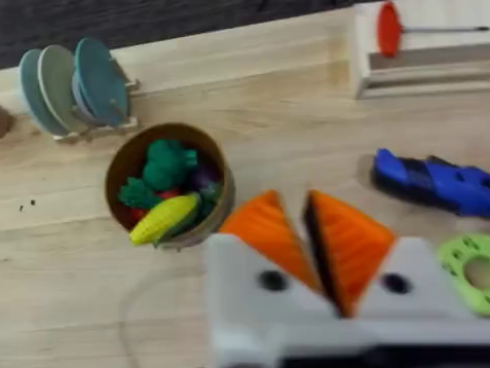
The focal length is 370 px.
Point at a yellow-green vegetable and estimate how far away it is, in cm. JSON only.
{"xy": [163, 218], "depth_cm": 37.8}
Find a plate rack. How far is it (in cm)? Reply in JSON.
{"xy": [75, 86], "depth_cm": 47.3}
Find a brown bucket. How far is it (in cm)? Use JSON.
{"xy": [172, 192], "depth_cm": 43.4}
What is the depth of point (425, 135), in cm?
47.3
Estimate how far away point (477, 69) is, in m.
0.46
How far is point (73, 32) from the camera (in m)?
1.75
